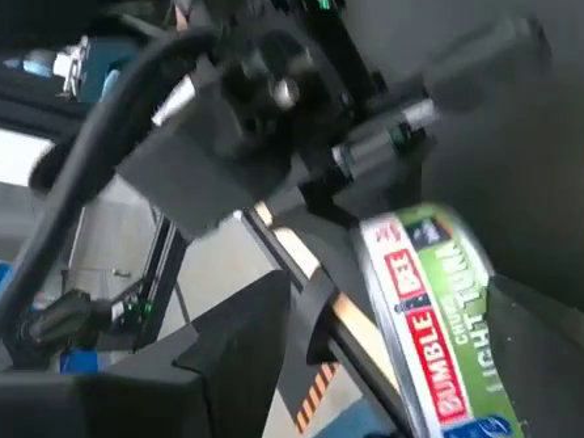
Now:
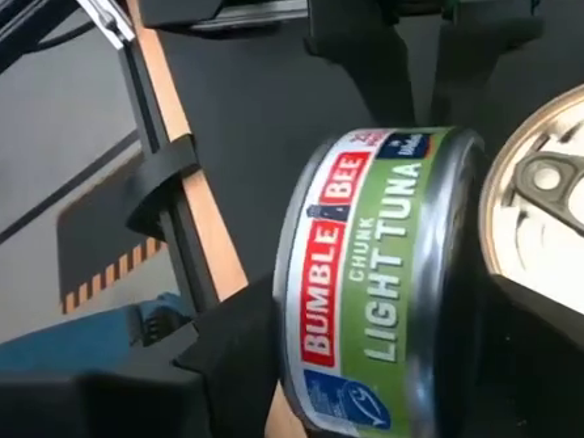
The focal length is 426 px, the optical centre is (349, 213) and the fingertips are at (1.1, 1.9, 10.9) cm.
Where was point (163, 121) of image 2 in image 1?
[296, 263]
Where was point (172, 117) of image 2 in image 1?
[301, 256]
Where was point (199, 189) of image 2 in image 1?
[349, 310]
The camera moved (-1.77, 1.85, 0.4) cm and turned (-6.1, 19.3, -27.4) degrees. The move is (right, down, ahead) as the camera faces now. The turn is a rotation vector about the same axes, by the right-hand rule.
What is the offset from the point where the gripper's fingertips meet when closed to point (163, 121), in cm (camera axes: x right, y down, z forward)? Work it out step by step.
Same point in image 1: (296, 263)
Lens distortion: small
With the camera's turn undone = (296, 263) rotated by (6.1, -19.3, 27.4) degrees = (135, 152)
Parallax in y = 152 - 121 = 31 px
Pixels from centre = 152 - 213 = -61 px
Depth = (focal length × move down - pixels from centre × move ahead) / parallax = (426 × 1.85 - (-61) × 0.4) / 31 = (788.1 - (-24.4)) / 31 = 812.5 / 31 = 26.2 cm
Right of the camera ≈ -11.6 cm
Down from the camera ≈ -5.7 cm
Offset = (right, down, depth) - fingertips = (-11.6, -5.7, 26.2) - (1.1, 1.9, 10.9) = (-12.7, -7.6, 15.3) cm
Between the fingers? no
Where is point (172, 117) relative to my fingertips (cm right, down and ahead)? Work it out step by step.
Same point in image 1: (301, 256)
Lens distortion: small
With the camera's turn undone = (301, 256) rotated by (6.1, -19.3, 27.4) degrees = (144, 148)
Parallax in y = 148 - 117 = 31 px
Pixels from centre = 148 - 213 = -65 px
Depth = (focal length × move down - pixels from centre × move ahead) / parallax = (426 × 1.85 - (-65) × 0.4) / 31 = (788.1 - (-26)) / 31 = 814.1 / 31 = 26.3 cm
Right of the camera = (x - centre x) × depth / focal length = (172 - 349) × 26.3 / 426 = -10.9 cm
Down from the camera = (y - centre y) × depth / focal length = (117 - 213) × 26.3 / 426 = -5.9 cm
Offset = (right, down, depth) - fingertips = (-10.9, -5.9, 26.3) - (1.1, 1.9, 10.9) = (-12.0, -7.8, 15.4) cm
Between the fingers? no
